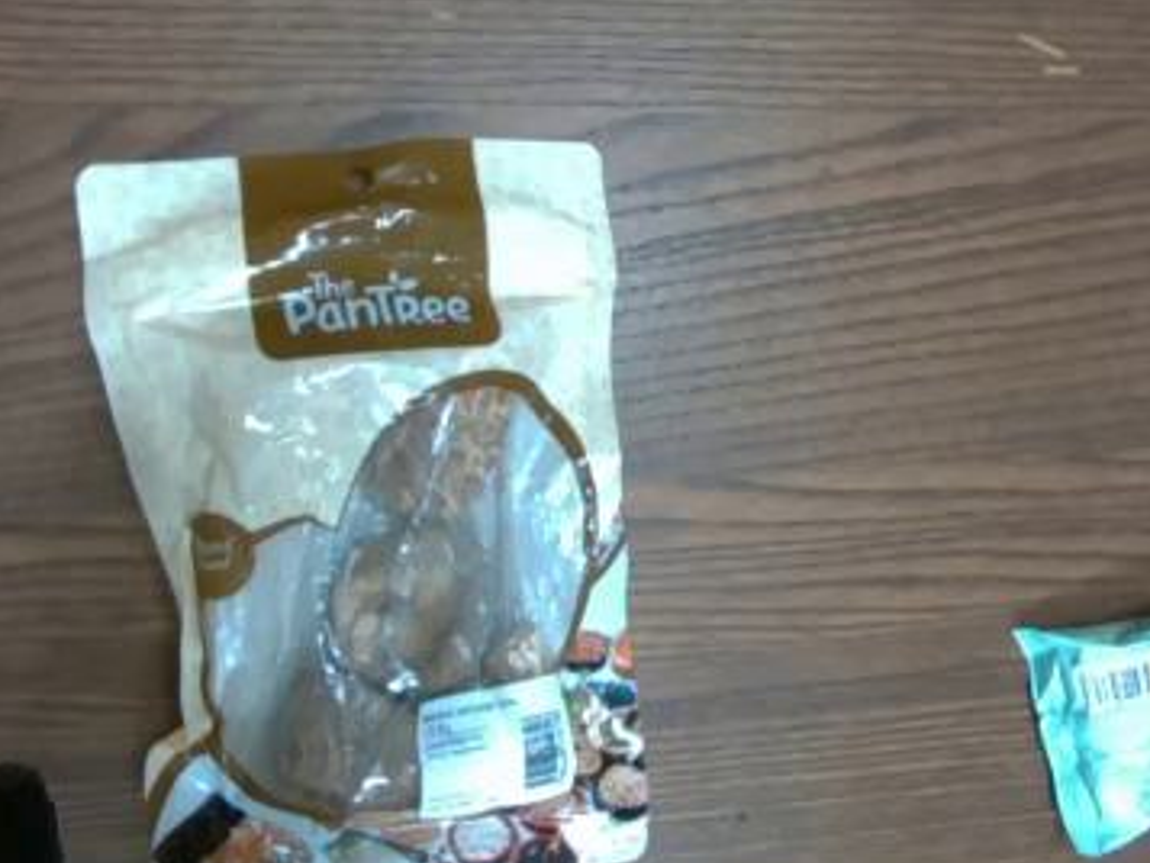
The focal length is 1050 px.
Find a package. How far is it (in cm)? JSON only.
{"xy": [352, 297], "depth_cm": 29.6}
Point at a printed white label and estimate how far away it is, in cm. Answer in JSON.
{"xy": [497, 732], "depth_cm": 31.4}
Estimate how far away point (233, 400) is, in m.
0.283
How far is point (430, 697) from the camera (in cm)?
30.8
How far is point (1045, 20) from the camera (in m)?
0.368
